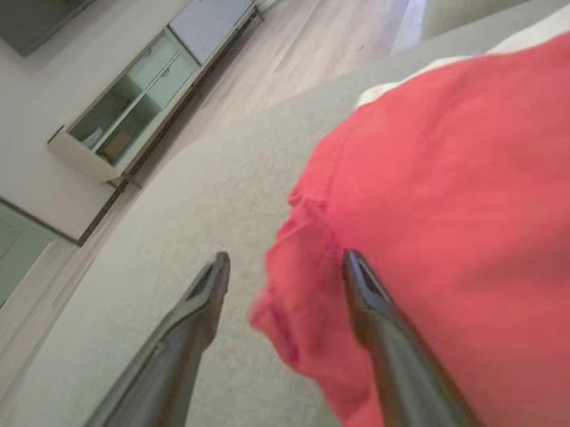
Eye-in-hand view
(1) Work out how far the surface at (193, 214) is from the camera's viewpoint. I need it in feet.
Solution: 0.9 ft.
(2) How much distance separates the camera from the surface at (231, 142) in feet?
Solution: 1.2 ft.
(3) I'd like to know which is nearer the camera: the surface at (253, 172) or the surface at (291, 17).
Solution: The surface at (253, 172).
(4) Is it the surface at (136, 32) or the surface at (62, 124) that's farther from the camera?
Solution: The surface at (136, 32).
